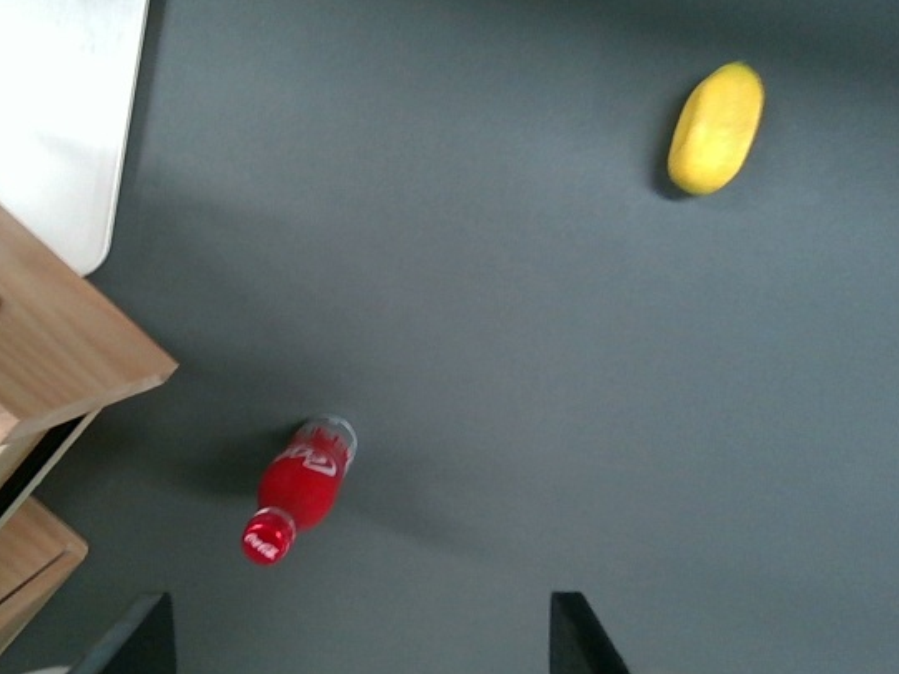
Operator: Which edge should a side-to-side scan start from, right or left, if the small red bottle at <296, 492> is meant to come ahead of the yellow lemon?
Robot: left
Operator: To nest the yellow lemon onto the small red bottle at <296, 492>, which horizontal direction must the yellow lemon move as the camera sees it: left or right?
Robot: left
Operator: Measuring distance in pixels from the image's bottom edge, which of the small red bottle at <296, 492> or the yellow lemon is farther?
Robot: the yellow lemon
